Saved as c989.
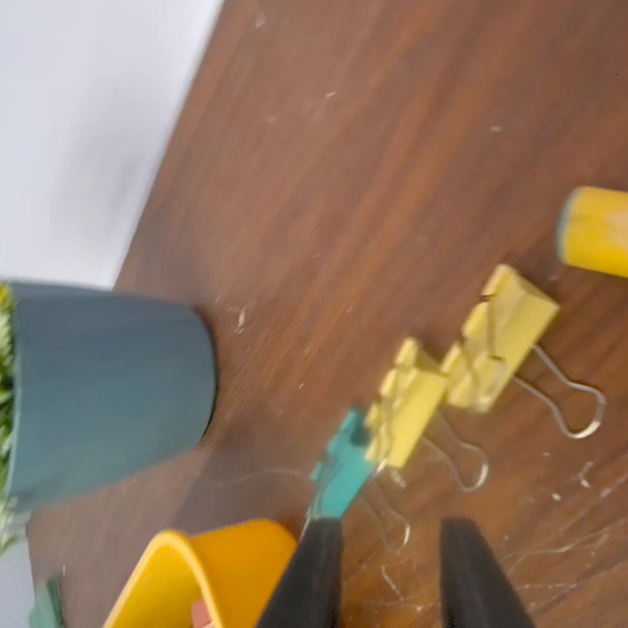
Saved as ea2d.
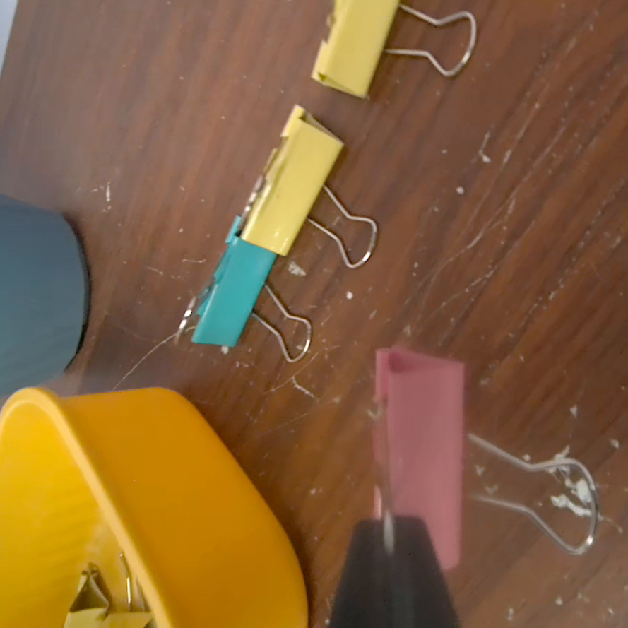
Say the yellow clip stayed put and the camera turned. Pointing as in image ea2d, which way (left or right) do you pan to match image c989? left
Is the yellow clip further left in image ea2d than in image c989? yes
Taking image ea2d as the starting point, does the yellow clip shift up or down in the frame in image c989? down
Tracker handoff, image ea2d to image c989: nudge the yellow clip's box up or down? down
